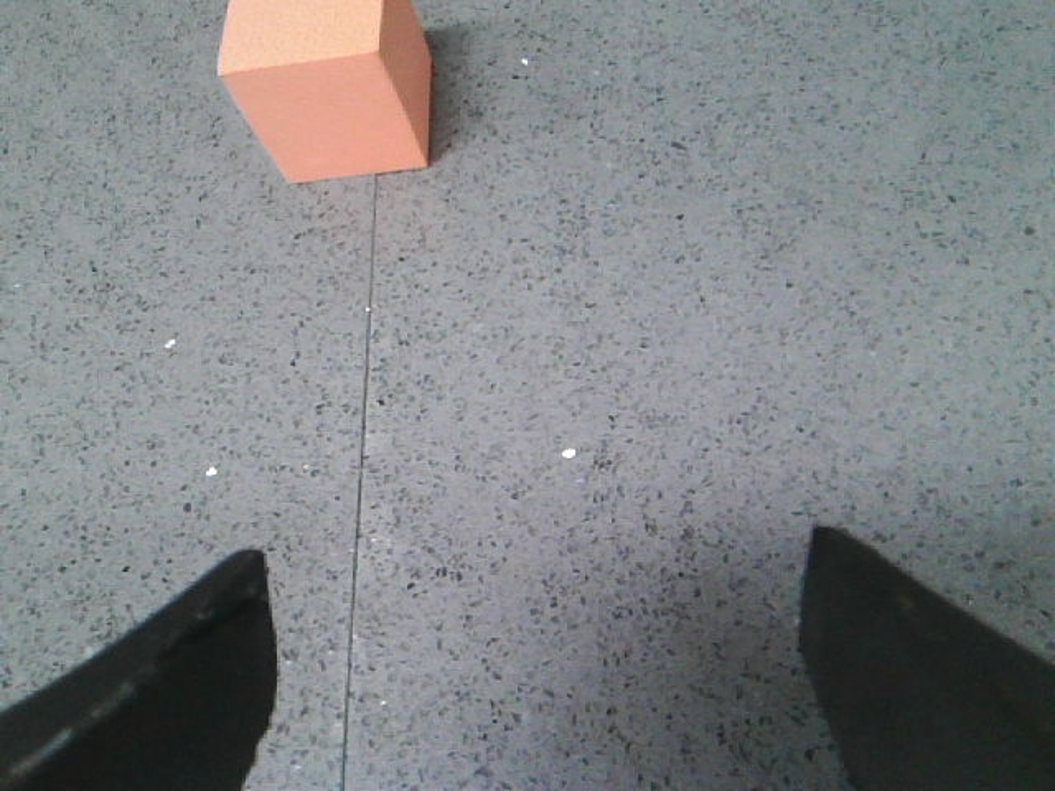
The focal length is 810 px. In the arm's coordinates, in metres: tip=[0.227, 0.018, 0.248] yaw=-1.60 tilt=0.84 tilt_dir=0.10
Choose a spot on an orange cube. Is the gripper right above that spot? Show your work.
Orange cube: at (327, 78)
Spot straight below the gripper: (613, 697)
Offset right in the picture ≈ -0.084 m
Offset up in the picture ≈ 0.204 m
Picture right, in the arm's axes = (cos(yaw), sin(yaw)) = (cos(-1.60), sin(-1.60)) = (-0.029, -1.000)
Picture up, in the arm's axes = (-sin(yaw), cos(yaw)) = (1.000, -0.029)
Move = offset right * picture right + offset up * picture up = -0.084 * (-0.029, -1.000) + 0.204 * (1.000, -0.029) = (0.206, 0.078) m
Target = tip + move = (0.227, 0.018) + (0.206, 0.078) = (0.433, 0.096) m
Length of the move = sqrt(0.206^2 + 0.078^2) = 0.220 m
Lined up (within 0.02 m)? 0.220 >= 0.02, so no
